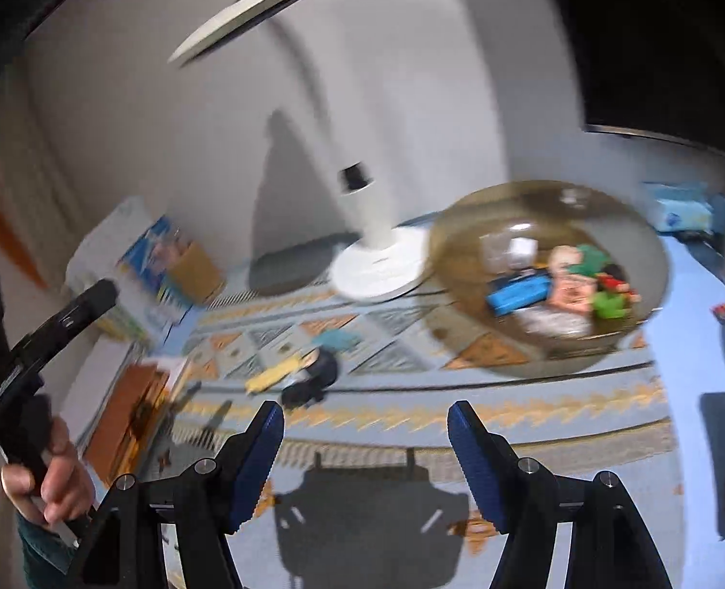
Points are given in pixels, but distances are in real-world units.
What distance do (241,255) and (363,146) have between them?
0.36m

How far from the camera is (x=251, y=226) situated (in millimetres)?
555

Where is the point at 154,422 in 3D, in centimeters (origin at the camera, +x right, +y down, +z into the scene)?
(-32.8, 18.9, 34.9)

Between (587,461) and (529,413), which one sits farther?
(529,413)

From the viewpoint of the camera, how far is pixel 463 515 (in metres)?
0.17

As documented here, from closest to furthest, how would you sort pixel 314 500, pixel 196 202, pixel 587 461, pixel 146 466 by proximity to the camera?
pixel 587 461
pixel 314 500
pixel 146 466
pixel 196 202

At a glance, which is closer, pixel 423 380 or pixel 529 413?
pixel 529 413

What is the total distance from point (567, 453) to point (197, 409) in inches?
17.55

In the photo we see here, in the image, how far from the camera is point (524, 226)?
0.36 metres

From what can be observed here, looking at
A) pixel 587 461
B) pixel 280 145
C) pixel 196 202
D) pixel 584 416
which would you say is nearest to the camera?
pixel 587 461

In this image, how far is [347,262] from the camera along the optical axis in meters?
0.45

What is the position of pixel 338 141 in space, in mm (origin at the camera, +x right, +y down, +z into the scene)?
(-31, -200, 351)

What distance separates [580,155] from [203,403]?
0.67 metres

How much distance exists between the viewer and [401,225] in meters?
0.49

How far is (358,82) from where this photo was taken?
34.2cm

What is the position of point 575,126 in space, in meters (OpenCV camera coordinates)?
(0.302, -0.256, 0.296)

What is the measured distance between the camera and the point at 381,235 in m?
0.43

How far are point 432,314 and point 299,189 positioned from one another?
0.32 meters

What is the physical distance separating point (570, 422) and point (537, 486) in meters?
0.19

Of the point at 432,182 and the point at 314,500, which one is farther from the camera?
the point at 432,182

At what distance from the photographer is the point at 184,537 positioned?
40 millimetres

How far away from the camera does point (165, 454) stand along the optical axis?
0.31 metres

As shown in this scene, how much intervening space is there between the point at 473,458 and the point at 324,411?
0.23 m
